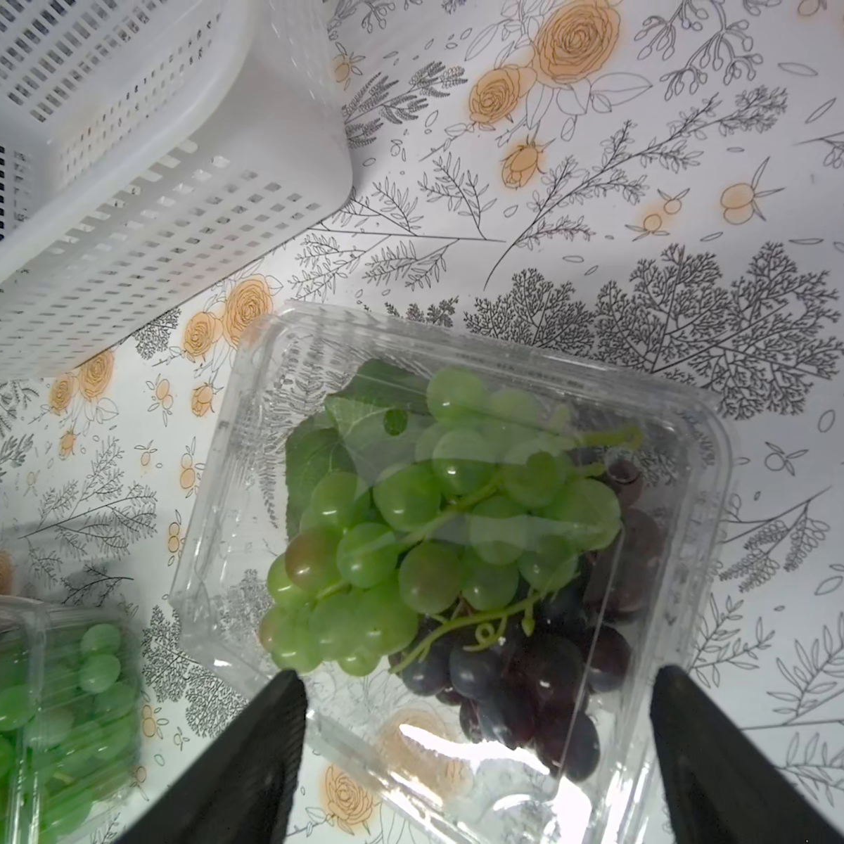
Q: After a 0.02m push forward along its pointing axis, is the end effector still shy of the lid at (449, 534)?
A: yep
